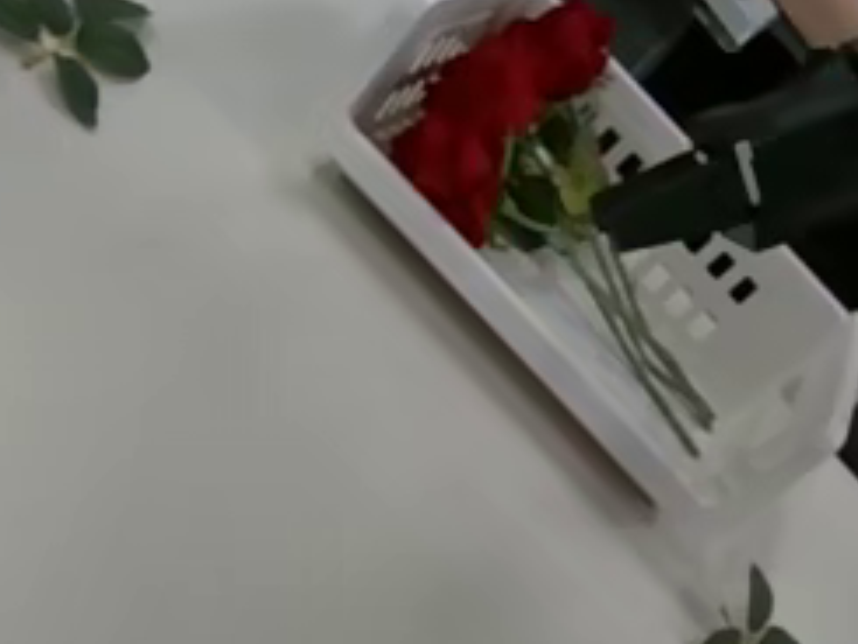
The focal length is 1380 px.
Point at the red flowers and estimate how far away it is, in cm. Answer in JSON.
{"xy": [502, 113], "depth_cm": 87.0}
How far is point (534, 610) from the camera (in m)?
0.71
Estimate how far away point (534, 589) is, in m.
0.73
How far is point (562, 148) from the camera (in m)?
0.97
